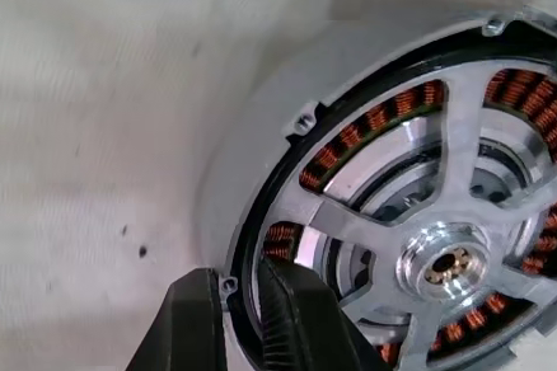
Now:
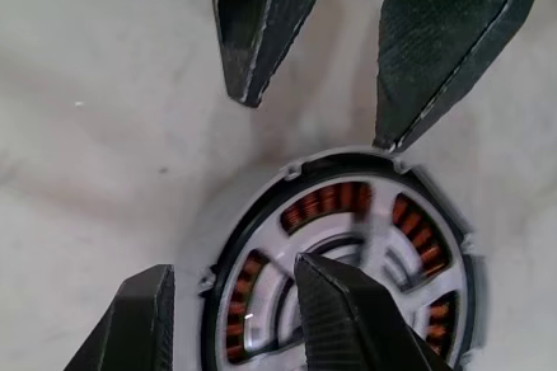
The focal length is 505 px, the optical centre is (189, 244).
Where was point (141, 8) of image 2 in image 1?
out of view
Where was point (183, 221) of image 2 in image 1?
[216, 98]
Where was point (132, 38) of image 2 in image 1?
out of view
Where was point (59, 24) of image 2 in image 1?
out of view
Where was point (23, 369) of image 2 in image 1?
out of view
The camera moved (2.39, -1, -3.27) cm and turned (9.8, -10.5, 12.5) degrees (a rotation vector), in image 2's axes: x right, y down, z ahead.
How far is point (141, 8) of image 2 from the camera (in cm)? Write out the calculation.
In image 1: out of view, so can't triangulate
Depth by eye ≈ 14.3 cm
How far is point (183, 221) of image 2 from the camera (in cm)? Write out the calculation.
In image 1: (216, 98)
Lens distortion: small
With the camera's turn undone = (216, 98) rotated by (-9.8, 10.5, -12.5) degrees = (285, 173)
Parallax in x = 285 - 183 = 102 px
Pixels from centre = 285 - 189 = 96 px
Depth = (focal length · move right - pixels from centre · move ahead) / parallax = (505 · 2.39 - 96 · (-3.27)) / 102 = (1206.95 - (-313.92)) / 102 = 1520.87 / 102 = 14.9 cm
